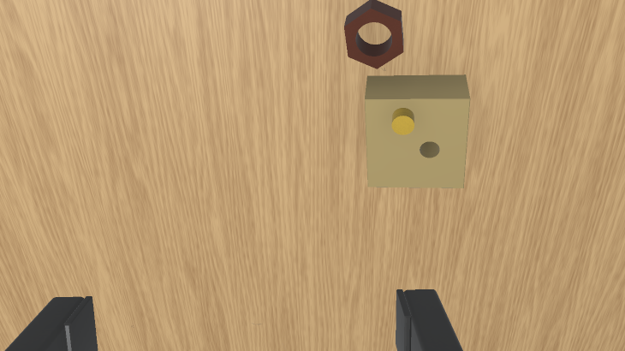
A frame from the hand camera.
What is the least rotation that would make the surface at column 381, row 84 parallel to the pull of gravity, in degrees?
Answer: about 0°
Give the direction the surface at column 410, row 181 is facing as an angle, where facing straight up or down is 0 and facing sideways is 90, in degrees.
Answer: about 0°
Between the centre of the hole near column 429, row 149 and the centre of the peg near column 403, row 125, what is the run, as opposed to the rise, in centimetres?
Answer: about 2.8 cm
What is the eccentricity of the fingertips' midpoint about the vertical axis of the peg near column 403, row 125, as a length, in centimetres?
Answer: about 6.9 cm
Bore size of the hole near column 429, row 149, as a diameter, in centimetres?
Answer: about 1.2 cm
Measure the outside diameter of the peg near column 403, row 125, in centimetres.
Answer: about 1.3 cm
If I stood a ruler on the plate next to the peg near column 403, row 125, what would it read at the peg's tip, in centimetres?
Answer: about 0.9 cm
